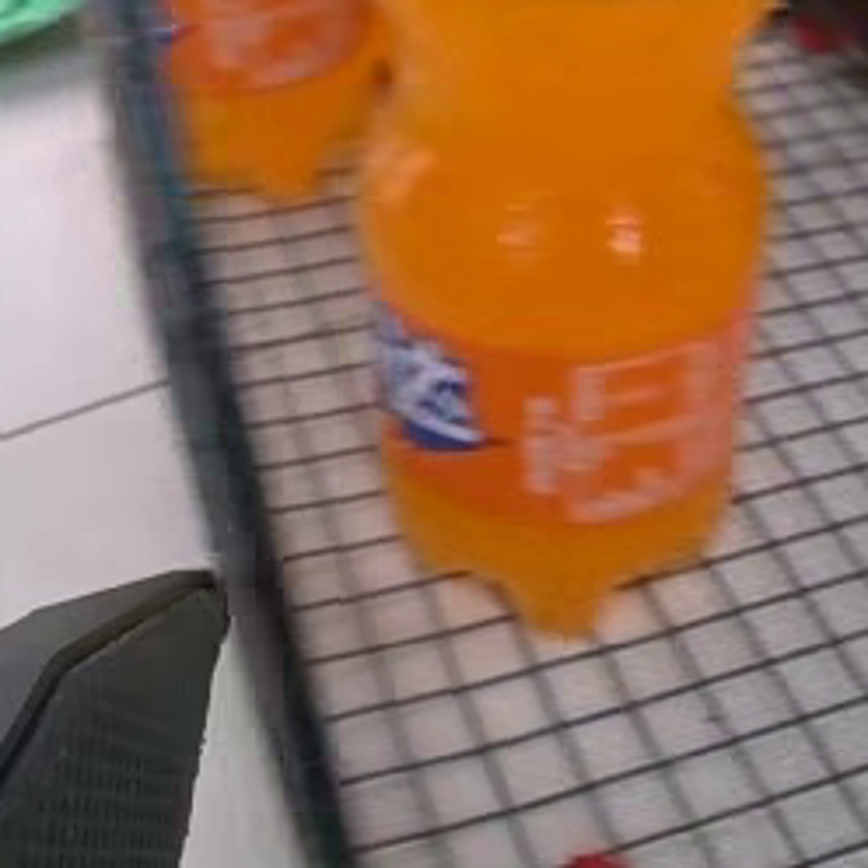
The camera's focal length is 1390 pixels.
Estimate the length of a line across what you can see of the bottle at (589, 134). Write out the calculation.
Real size ≈ 5.3 cm
Edge pixels: (372, 134), (750, 134)
Size in the image = 750 - 372 = 378 px
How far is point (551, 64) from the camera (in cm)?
17.0
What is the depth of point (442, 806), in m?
0.215
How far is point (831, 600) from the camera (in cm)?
24.4
